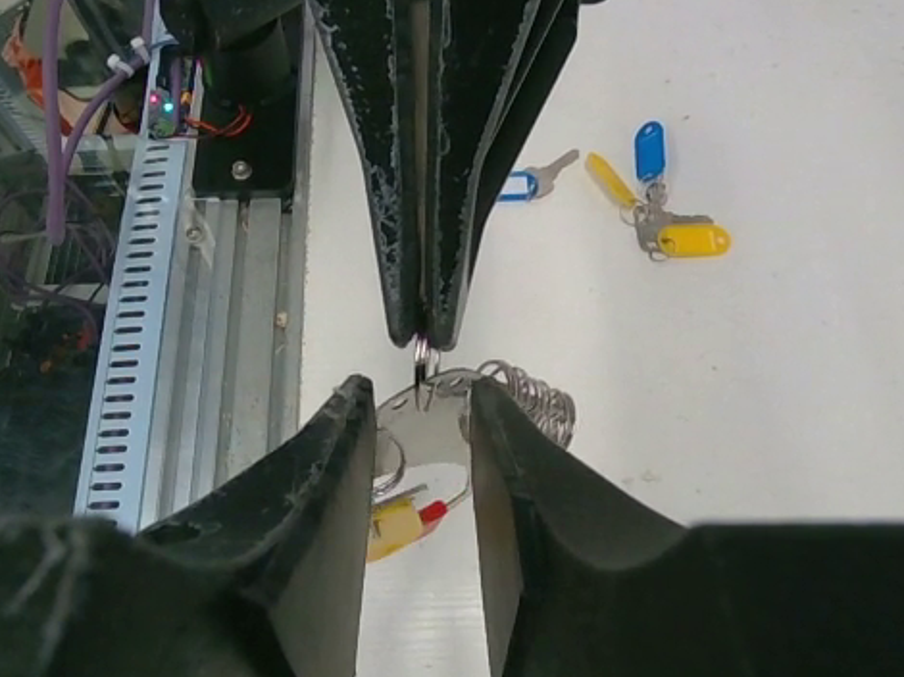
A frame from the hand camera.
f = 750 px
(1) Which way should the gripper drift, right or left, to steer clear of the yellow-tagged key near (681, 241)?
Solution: left
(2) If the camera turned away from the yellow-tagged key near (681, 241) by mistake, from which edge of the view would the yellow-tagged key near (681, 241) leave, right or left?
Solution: right
